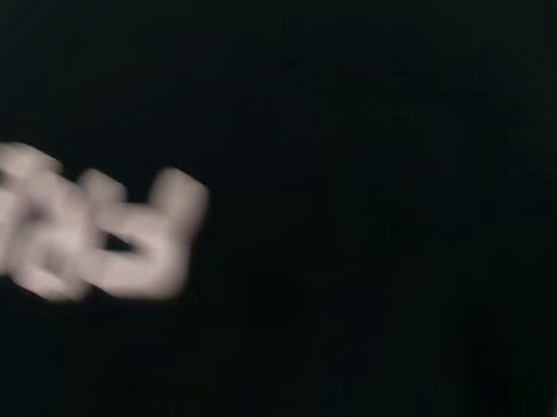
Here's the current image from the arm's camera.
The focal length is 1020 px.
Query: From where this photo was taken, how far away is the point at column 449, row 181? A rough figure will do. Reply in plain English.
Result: The point at column 449, row 181 is at a depth of 0.33 meters.
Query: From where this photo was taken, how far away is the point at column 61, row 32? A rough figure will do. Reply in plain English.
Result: The point at column 61, row 32 is at a depth of 0.45 meters.
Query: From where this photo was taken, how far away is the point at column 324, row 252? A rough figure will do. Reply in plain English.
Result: The point at column 324, row 252 is at a depth of 0.33 meters.
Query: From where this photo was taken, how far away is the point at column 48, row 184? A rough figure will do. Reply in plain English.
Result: The point at column 48, row 184 is at a depth of 0.40 meters.
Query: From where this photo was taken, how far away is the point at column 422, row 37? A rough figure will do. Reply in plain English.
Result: The point at column 422, row 37 is at a depth of 0.36 meters.
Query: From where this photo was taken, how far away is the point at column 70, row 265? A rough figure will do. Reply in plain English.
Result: The point at column 70, row 265 is at a depth of 0.38 meters.
